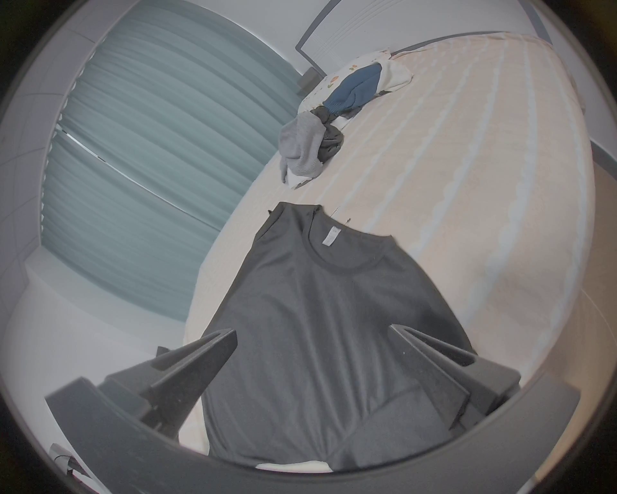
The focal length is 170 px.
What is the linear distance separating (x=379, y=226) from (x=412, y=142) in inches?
6.53

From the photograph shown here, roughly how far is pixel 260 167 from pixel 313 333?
156.8 centimetres

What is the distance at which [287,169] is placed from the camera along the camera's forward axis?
0.482 m

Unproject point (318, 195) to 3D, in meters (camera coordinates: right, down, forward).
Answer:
(0.023, -0.113, 0.353)

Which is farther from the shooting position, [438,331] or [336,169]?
[336,169]

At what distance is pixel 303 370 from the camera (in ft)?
0.585

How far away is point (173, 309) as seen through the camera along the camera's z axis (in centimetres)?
184.7

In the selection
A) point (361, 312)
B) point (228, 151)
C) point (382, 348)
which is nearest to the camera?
point (382, 348)

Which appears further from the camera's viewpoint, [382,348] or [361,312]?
[361,312]

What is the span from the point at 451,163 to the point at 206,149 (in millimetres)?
1659

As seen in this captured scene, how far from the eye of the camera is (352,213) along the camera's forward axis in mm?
254

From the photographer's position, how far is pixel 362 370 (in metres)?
0.134

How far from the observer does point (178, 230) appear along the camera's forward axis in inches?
55.55

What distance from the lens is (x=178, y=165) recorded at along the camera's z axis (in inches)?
45.16

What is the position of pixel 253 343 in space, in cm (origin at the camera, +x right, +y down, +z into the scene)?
(-10.2, 17.9, 27.7)

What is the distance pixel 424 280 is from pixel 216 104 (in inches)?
69.23

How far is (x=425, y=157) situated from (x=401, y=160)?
4.1 centimetres

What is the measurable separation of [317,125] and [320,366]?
481 millimetres

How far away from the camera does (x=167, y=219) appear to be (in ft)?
4.321

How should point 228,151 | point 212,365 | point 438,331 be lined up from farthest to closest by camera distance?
point 228,151, point 438,331, point 212,365

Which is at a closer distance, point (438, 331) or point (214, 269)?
point (438, 331)

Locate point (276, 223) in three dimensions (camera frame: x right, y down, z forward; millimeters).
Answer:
(-80, -60, 411)

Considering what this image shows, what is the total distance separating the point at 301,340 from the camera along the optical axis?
0.207 meters
